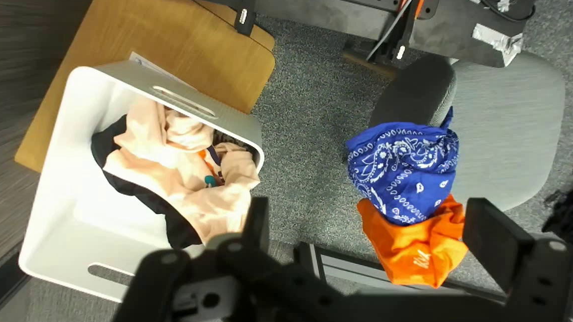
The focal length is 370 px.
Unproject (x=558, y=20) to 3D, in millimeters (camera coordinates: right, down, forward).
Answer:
(988, -513, 1294)

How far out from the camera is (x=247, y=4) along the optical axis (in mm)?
507

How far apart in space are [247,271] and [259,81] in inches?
23.70

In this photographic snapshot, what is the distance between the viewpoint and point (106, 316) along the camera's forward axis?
5.624 feet

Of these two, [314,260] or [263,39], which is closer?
[263,39]

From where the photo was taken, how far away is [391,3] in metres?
0.527

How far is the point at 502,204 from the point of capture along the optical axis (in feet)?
3.276

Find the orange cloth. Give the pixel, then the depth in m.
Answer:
(420,255), 0.625 m

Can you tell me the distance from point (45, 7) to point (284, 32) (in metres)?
0.728

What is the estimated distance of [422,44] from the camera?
0.556 meters

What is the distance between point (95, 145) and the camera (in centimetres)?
66.8

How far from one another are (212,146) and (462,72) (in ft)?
2.106

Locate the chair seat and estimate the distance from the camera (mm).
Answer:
[512,132], 922 mm

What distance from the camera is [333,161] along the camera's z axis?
1470 millimetres

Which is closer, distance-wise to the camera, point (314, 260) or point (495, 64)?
point (495, 64)

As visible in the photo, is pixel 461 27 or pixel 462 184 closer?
pixel 461 27

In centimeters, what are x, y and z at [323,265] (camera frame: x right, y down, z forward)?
(15.0, 42.4, 147.3)

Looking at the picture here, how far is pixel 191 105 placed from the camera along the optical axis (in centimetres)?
58.7

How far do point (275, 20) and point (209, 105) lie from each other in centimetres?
77.4
